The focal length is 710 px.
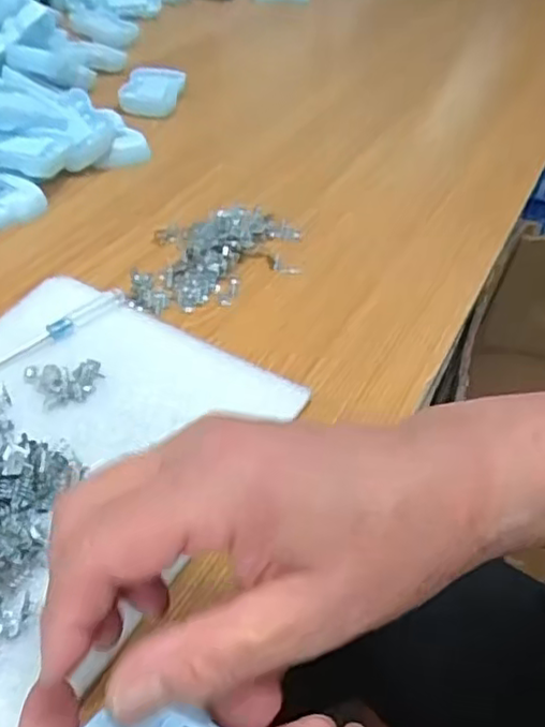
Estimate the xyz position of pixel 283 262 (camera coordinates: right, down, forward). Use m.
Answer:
(0.007, -0.070, 0.532)

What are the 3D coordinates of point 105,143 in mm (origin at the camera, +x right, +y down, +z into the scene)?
(-139, -178, 608)

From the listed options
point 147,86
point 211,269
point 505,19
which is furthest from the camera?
point 505,19

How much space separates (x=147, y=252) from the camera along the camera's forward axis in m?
0.523

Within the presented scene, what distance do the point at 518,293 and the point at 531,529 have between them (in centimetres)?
99.1

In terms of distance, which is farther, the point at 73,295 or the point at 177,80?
the point at 177,80

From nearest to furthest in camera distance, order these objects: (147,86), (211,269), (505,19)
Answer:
(211,269) → (147,86) → (505,19)

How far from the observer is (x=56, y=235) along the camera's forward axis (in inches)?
20.83

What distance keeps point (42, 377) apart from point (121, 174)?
28.7 centimetres

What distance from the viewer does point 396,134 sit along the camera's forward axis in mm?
793

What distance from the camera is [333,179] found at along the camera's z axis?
64.2 cm

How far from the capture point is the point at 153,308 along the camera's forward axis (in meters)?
0.466

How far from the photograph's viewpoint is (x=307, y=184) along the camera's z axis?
62.1 centimetres

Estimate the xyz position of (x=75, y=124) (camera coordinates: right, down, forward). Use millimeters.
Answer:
(-161, -190, 597)

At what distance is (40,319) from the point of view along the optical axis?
41.6cm

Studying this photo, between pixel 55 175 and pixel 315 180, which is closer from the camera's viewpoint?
pixel 55 175

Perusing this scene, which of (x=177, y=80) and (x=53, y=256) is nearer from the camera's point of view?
(x=53, y=256)

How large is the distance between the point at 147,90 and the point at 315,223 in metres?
0.256

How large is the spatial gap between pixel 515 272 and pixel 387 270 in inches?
24.73

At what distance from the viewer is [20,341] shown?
1.310 ft

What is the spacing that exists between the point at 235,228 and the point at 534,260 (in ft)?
2.307

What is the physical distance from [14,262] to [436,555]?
0.390m

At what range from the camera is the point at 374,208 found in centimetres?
61.3
